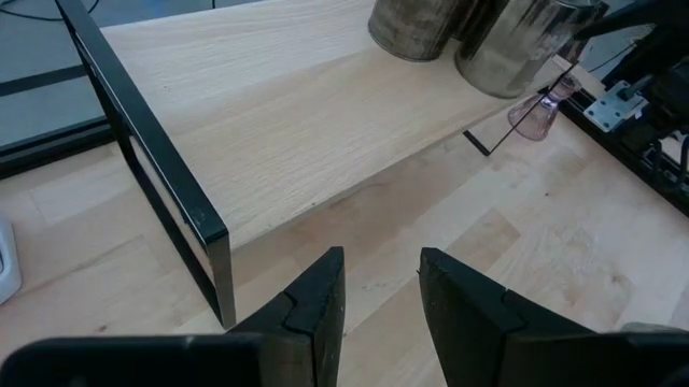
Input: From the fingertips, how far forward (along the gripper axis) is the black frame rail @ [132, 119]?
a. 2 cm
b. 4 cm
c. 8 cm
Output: c
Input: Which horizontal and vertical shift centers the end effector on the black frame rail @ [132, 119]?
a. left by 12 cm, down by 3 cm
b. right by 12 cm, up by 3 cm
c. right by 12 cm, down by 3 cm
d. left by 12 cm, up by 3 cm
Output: d
